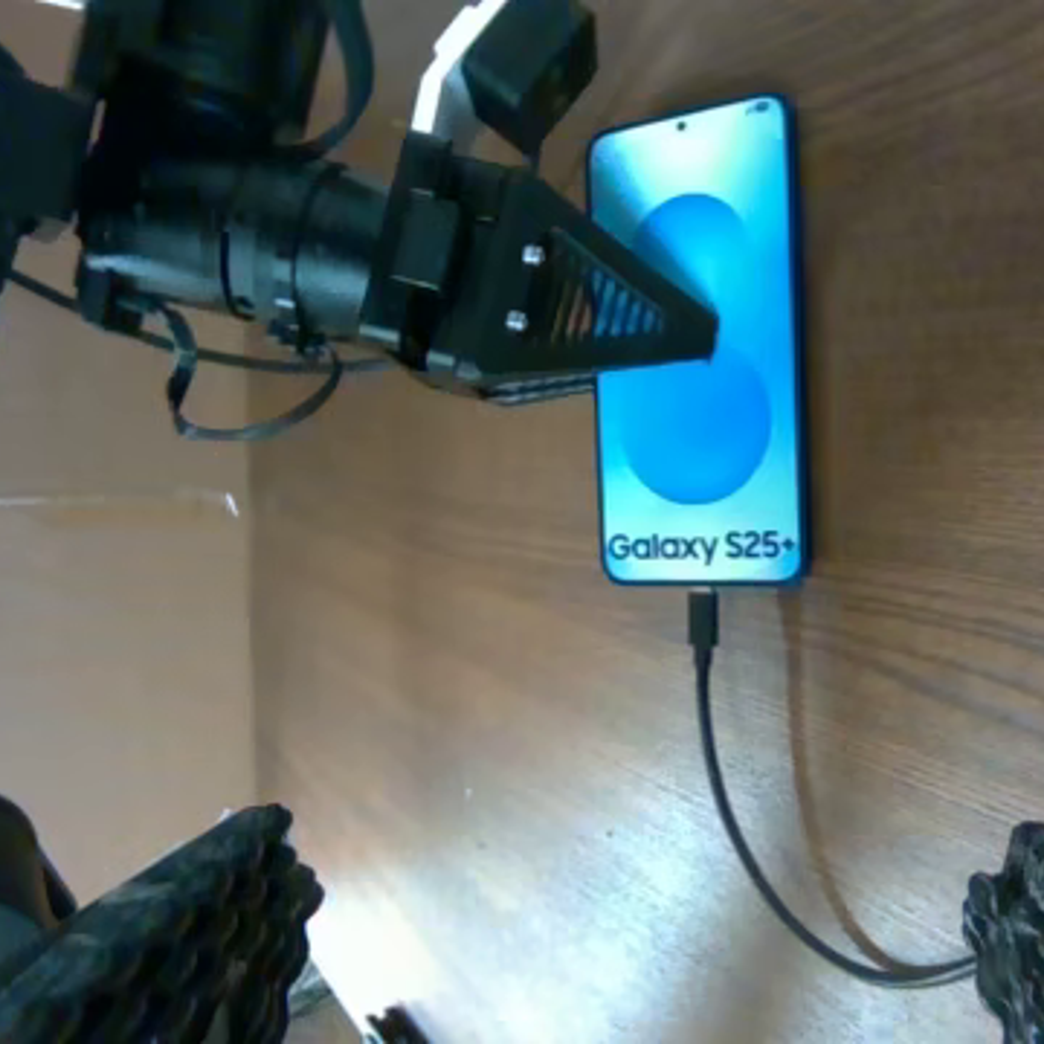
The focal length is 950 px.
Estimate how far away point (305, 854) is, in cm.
78.6
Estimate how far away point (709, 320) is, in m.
0.30
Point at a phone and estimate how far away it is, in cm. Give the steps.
Position in the image: (703, 474)
Opposite edges: (690, 111), (707, 580)
Apparent span = √((707 − 690)² + (580 − 111)²) = 469 px
Real span ≈ 15.8 cm
Depth = focal length × real span ÷ apparent span = 950 × 15.8 ÷ 469 = 32.0 cm
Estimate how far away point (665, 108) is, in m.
0.36
